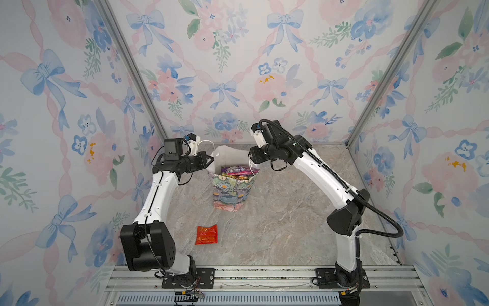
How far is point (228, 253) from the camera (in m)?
0.818
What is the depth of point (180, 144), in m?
0.668
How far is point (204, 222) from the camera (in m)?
0.901
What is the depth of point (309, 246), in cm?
83.6
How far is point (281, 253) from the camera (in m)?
0.817
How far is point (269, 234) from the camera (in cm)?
86.9
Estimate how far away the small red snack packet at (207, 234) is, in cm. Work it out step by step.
Real span ≈ 9.8 cm
Edges: (196, 235), (218, 234)
Span in pixels = √((218 − 196)² + (235 − 234)²) = 22 px
Focal length ≈ 190 px
Depth = focal length × real span / span in pixels = 190 × 9.8 / 22 = 84.6 cm
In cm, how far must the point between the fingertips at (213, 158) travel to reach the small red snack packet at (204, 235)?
34.4
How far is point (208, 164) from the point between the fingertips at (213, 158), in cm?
4.9
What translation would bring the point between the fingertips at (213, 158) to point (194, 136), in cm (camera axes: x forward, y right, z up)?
-7.0, -6.3, 8.6
